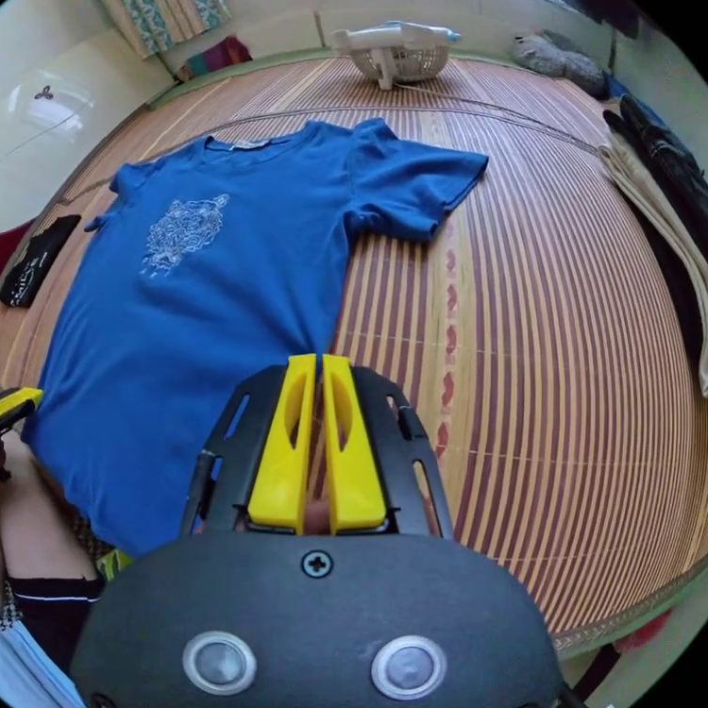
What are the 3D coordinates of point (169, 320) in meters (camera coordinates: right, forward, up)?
(-0.267, 0.325, 0.050)

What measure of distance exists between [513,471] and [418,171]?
428 millimetres

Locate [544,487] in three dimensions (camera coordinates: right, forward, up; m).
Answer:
(0.202, 0.218, -0.135)

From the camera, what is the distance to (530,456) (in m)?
0.231

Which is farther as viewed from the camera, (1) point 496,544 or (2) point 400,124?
(2) point 400,124

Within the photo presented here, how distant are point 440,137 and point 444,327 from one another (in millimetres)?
433

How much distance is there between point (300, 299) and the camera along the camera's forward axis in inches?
12.33

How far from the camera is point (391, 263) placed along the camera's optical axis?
1.066 feet

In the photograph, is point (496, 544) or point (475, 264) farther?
point (475, 264)

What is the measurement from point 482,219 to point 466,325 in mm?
177

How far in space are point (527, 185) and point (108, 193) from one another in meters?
1.254

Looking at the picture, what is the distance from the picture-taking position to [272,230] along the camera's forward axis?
1.157ft

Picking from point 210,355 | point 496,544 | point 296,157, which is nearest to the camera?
point 496,544

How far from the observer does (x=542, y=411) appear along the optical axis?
0.802 feet

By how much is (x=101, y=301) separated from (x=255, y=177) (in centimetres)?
38.6

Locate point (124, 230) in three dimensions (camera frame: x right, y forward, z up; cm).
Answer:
(-50.7, 41.5, 28.5)

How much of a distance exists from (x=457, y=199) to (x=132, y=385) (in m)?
0.555

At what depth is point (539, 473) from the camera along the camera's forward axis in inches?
8.80

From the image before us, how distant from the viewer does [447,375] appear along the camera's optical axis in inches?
10.69

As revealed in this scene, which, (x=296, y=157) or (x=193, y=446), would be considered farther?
(x=296, y=157)

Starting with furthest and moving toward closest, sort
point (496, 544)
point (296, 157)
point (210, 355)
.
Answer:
point (296, 157) > point (210, 355) > point (496, 544)

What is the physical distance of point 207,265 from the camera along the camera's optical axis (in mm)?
348

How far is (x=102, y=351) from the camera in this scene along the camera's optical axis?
324mm
